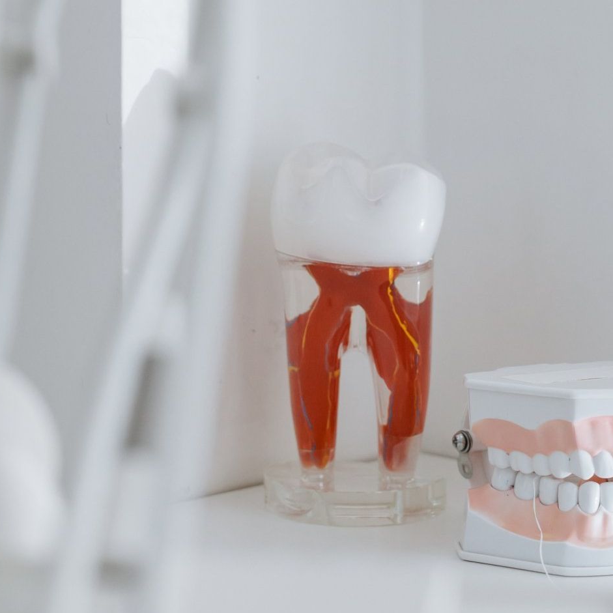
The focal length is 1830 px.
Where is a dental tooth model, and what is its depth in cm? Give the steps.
Location: (347, 309)
Opposite edges: (355, 155), (359, 522)
Span in the image = sqrt((359 - 355)^2 + (522 - 155)^2) = 367 px
Physical span: about 11.8 cm
Depth = focal length * physical span / span in the image = 1830 * 11.8 / 367 = 58.8 cm
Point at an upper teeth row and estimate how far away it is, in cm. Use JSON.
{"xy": [585, 462], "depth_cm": 52.2}
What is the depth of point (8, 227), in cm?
27.7
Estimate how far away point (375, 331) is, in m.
0.588
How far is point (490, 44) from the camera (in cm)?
67.1
